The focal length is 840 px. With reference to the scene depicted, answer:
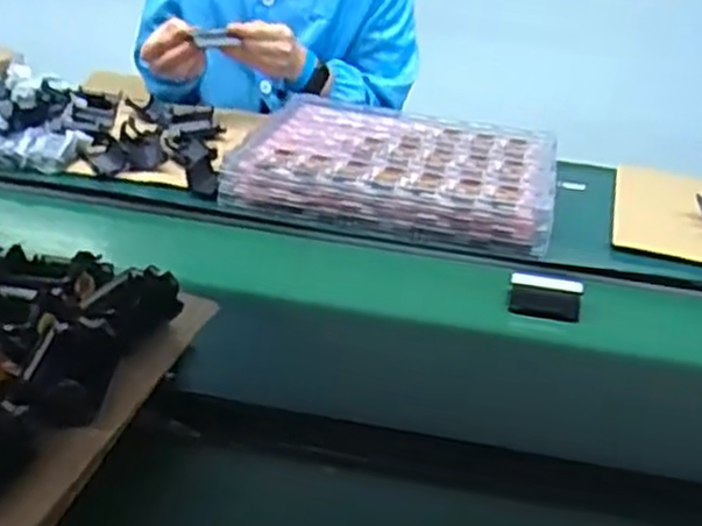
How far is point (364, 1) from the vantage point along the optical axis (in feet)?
4.266

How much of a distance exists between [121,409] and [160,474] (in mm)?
128

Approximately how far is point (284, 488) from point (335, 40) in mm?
808

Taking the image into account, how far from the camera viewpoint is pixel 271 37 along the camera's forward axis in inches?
44.62

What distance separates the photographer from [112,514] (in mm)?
629

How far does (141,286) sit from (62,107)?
0.520 meters

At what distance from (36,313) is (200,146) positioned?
1.647 feet

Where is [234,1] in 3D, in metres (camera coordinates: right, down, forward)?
(-0.185, -0.415, 1.343)

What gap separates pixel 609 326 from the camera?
799mm

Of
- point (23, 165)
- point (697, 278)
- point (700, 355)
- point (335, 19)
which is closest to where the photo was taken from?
point (700, 355)

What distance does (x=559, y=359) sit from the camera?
2.636ft

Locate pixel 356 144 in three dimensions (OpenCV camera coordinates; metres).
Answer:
(0.007, -0.146, 1.038)

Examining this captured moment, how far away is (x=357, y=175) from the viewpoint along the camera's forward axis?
947 millimetres

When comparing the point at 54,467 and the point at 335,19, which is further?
the point at 335,19

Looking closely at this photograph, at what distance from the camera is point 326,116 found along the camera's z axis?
3.663ft

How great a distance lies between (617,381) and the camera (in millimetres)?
792

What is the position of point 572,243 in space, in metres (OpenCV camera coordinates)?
(0.250, -0.022, 0.946)

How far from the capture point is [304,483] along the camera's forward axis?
2.404 ft

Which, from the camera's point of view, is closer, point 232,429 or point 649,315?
point 232,429

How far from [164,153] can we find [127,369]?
487 mm

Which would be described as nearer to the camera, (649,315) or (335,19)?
(649,315)

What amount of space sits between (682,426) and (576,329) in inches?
5.12

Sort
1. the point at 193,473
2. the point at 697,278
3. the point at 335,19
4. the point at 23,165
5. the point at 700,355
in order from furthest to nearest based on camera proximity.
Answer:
1. the point at 335,19
2. the point at 23,165
3. the point at 697,278
4. the point at 700,355
5. the point at 193,473
